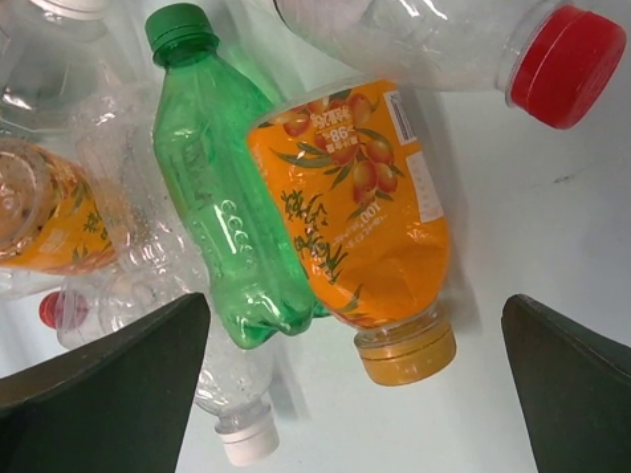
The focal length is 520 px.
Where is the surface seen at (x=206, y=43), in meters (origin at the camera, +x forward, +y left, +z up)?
(0.241, 0.049, 0.088)

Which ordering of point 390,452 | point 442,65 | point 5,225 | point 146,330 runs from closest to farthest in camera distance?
point 146,330 < point 442,65 < point 5,225 < point 390,452

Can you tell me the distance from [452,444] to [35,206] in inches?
8.92

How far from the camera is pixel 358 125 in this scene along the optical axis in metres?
0.176

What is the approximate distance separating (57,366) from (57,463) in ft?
0.067

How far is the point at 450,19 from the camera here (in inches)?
5.76

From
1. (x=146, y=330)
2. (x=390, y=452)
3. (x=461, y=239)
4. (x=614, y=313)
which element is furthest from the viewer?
(x=390, y=452)

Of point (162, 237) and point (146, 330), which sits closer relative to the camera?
point (146, 330)

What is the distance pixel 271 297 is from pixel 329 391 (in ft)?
0.300

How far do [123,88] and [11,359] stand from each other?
0.508 metres

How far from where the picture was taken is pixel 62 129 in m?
0.302

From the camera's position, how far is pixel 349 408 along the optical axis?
283mm

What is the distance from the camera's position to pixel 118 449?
3.89 inches

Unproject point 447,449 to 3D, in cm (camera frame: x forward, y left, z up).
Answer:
(24.6, -6.4, -10.4)

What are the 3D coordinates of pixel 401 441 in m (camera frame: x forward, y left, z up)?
(0.264, -0.044, -0.107)

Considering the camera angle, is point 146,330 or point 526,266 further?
point 526,266

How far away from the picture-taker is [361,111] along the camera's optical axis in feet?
0.578

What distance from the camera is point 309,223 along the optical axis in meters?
0.180

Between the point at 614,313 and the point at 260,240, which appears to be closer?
the point at 614,313

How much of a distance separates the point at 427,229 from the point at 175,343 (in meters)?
0.104

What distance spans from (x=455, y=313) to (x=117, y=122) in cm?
18.8

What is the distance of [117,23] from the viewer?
0.988 ft

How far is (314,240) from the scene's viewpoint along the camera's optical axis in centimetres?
18.1
